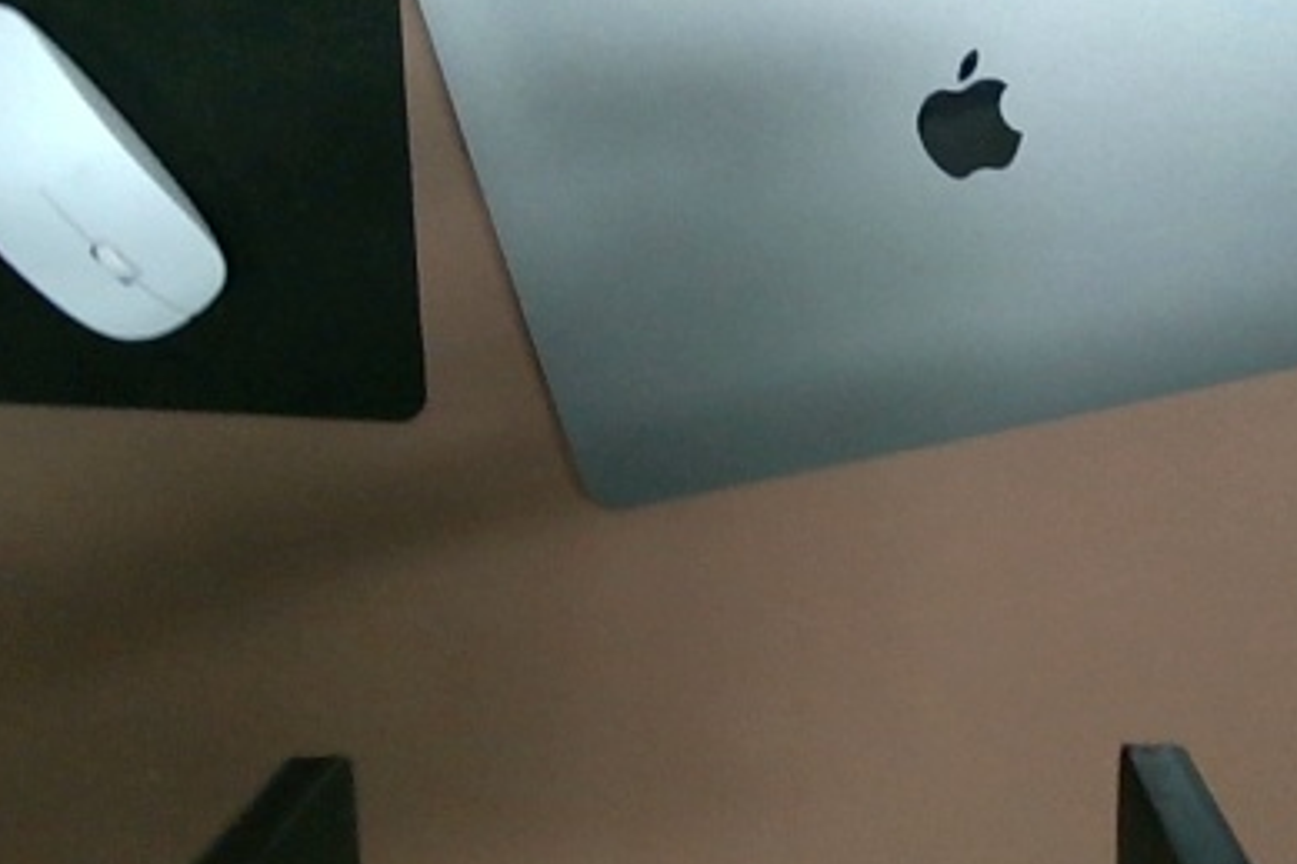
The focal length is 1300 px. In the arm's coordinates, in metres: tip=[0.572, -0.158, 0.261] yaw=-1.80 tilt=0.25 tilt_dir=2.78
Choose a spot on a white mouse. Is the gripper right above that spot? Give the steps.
White mouse: at (35, 158)
Where the gripper would land: (819, 223)
Gap right in the picture ≈ -0.238 m
Gap up in the picture ≈ 0.028 m
Picture right, in the arm's axes = (cos(yaw), sin(yaw)) = (cos(-1.80), sin(-1.80)) = (-0.227, -0.974)
Picture up, in the arm's axes = (-sin(yaw), cos(yaw)) = (0.974, -0.227)
Move = gap right × picture right + gap up × picture up = -0.238 × (-0.227, -0.974) + 0.028 × (0.974, -0.227) = (0.081, 0.225) m
New position = tip + move = (0.572, -0.158) + (0.081, 0.225) = (0.653, 0.067) m
Distance to move = √(0.081² + 0.225²) = 0.239 m
Lined up (within 0.02 m)? 0.239 ≥ 0.02, so no
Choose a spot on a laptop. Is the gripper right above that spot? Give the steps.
Laptop: at (998, 78)
Where the gripper would land: (819, 223)
Gap right in the picture ≈ 0.055 m
Gap up in the picture ≈ 0.045 m
Picture right, in the arm's axes = (cos(yaw), sin(yaw)) = (cos(-1.80), sin(-1.80)) = (-0.227, -0.974)
Picture up, in the arm's axes = (-sin(yaw), cos(yaw)) = (0.974, -0.227)
Move = gap right × picture right + gap up × picture up = 0.055 × (-0.227, -0.974) + 0.045 × (0.974, -0.227) = (0.031, -0.064) m
New position = tip + move = (0.572, -0.158) + (0.031, -0.064) = (0.603, -0.222) m
Distance to move = √(0.031² + (-0.064)²) = 0.071 m
Lined up (within 0.02 m)? 0.071 ≥ 0.02, so no
